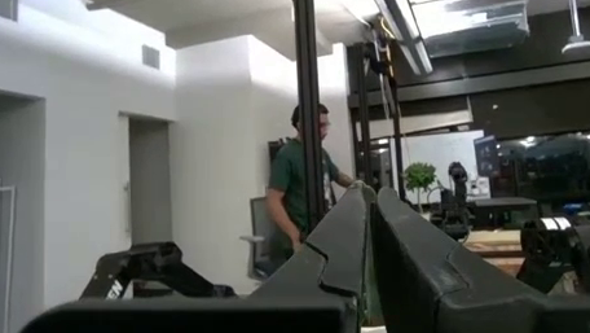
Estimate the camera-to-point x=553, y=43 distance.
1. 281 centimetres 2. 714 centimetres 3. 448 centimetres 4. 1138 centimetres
3. 448 centimetres
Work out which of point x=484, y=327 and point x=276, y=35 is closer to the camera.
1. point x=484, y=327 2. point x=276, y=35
1. point x=484, y=327
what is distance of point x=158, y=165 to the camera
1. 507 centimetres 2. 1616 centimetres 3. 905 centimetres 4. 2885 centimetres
1. 507 centimetres
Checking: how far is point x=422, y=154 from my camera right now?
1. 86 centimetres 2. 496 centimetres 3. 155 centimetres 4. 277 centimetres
2. 496 centimetres
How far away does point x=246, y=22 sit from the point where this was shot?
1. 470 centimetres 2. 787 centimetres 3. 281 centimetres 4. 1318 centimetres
1. 470 centimetres
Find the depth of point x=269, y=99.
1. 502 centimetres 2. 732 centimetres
1. 502 centimetres
